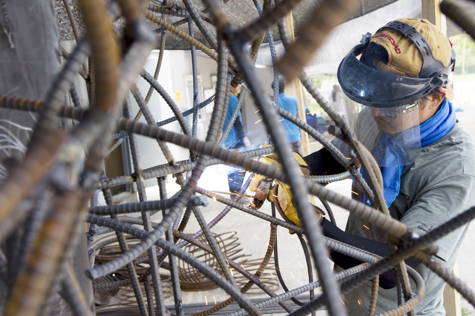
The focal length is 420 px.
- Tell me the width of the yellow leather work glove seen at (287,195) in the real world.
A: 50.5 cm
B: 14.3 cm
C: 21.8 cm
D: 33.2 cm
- B
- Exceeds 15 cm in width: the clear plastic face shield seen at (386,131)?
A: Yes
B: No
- A
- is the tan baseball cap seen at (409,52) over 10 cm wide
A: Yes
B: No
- A
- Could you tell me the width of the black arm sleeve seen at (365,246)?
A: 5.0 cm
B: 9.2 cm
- B
